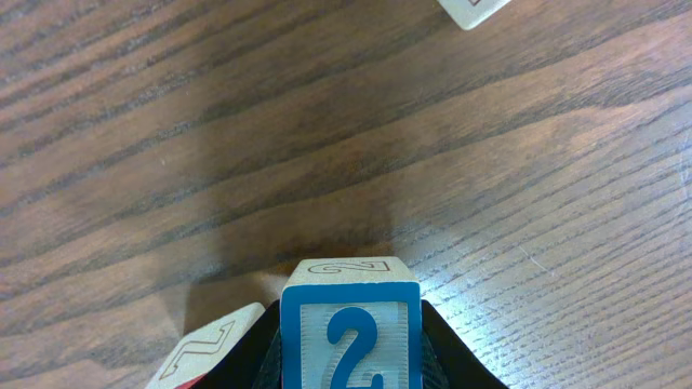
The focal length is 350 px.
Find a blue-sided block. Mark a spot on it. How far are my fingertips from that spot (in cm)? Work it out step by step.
Where the fingertips would meet: at (345, 319), depth ~ 9.5 cm
Blue-sided block: at (351, 325), depth ~ 7.8 cm
Forward = object depth - fingertip depth = 7.8 - 9.5 = -1.7 cm
Right of the fingertips ~ 0.2 cm
Down from the fingertips ~ -0.5 cm
Distance = sqrt(forward**2 + right**2 + down**2) = sqrt((-1.7)**2 + 0.2**2 + (-0.5)**2) = 1.8 cm
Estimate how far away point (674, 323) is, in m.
0.118
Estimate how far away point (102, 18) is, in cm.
9.5
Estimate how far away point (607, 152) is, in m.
0.106
